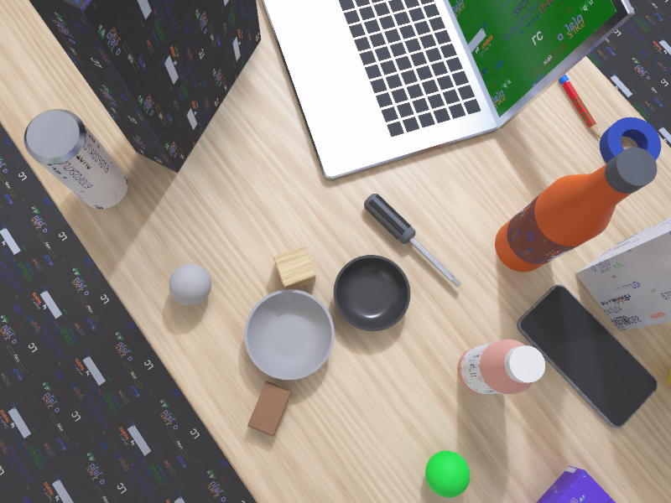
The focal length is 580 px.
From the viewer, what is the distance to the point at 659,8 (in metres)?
1.731

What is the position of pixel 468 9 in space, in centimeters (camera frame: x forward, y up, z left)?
(66.1, 27.8, -15.3)

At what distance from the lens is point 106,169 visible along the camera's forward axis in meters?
0.564

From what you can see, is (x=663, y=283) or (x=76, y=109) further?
(x=76, y=109)

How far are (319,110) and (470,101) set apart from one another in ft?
0.578

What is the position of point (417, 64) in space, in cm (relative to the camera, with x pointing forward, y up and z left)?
(67.4, 22.0, -9.6)

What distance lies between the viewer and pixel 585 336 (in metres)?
0.611

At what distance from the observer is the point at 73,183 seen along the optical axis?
1.792 ft

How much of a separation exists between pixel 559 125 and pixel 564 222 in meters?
0.236

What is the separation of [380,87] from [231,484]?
1054 millimetres

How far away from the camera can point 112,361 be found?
4.621ft

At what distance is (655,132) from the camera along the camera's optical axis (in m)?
0.661

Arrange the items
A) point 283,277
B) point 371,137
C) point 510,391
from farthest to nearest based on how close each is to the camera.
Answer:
point 371,137 > point 283,277 > point 510,391

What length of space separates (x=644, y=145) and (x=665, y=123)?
3.811 ft

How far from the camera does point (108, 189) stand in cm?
58.8

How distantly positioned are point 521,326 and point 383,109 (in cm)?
28.5

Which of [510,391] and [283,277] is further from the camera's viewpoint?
[283,277]

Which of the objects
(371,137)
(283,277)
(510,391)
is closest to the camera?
(510,391)

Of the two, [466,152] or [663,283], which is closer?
[663,283]

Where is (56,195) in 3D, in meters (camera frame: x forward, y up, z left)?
(0.628, 0.061, 0.305)

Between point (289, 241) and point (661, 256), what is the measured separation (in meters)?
0.357

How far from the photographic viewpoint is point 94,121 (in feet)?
2.137

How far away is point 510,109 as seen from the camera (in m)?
0.637
